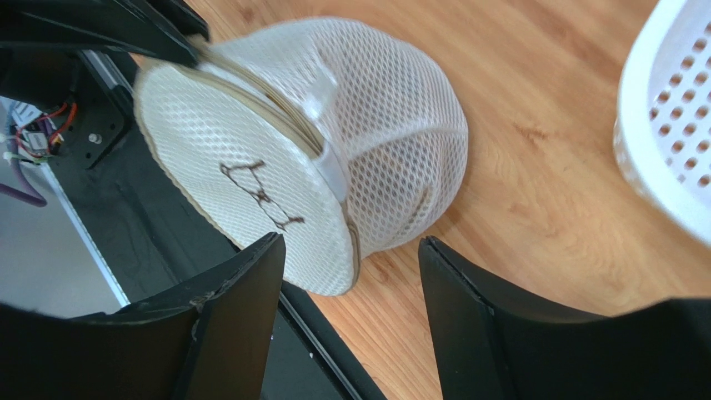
Which is nearer in depth, the point at x=379, y=380 or the black icon at pixel x=259, y=195?
=> the black icon at pixel x=259, y=195
Is the point at x=554, y=90 in excess of 0.5 meters from the lens? Yes or no?
=> no
Along the viewing direction, how far away is the point at x=226, y=170 (m)?
=> 0.190 meters
